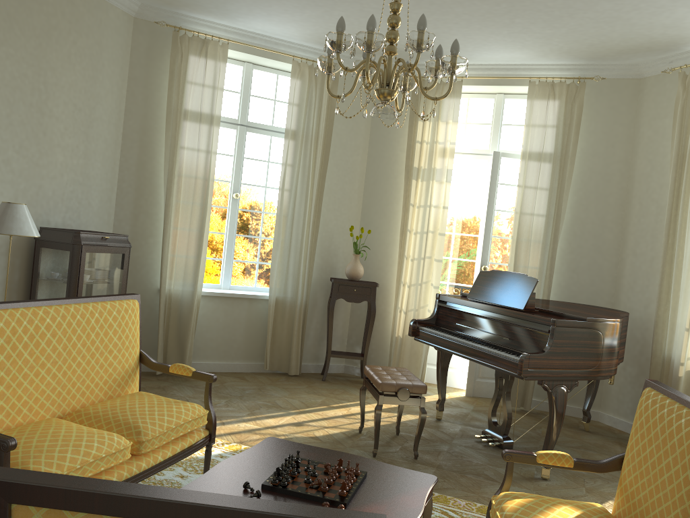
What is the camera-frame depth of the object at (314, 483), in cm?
255.6
